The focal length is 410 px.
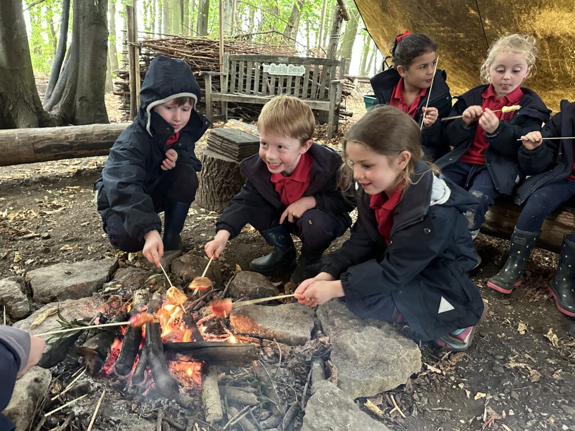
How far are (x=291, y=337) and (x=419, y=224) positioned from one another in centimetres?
87

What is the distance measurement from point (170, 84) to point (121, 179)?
67 centimetres

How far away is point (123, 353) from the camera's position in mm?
1813

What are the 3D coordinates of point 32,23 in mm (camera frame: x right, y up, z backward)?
(-11745, 8825, -18922)

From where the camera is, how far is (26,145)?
180 inches

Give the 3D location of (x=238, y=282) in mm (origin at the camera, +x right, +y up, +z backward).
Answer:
(-303, -414, -2539)

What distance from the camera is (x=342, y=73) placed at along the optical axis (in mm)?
12414

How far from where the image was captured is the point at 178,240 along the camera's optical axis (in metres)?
3.25

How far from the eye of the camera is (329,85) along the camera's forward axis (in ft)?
28.2

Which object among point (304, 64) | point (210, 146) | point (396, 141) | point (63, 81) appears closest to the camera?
point (396, 141)

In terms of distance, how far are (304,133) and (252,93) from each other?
7.32m

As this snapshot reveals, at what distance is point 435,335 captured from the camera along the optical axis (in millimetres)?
2133

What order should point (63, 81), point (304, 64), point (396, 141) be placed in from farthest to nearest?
point (304, 64) > point (63, 81) > point (396, 141)

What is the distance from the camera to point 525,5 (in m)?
3.57

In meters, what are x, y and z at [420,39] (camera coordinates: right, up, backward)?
(0.98, 1.30, -3.03)

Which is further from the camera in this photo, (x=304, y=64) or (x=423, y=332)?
(x=304, y=64)

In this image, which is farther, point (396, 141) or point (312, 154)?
point (312, 154)

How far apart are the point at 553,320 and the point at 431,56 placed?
2.03 meters

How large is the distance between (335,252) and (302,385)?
782 millimetres

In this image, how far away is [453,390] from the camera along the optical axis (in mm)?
2105

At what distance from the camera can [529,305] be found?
2.83 metres

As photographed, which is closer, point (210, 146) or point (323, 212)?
point (323, 212)

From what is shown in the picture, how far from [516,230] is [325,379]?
1847 mm
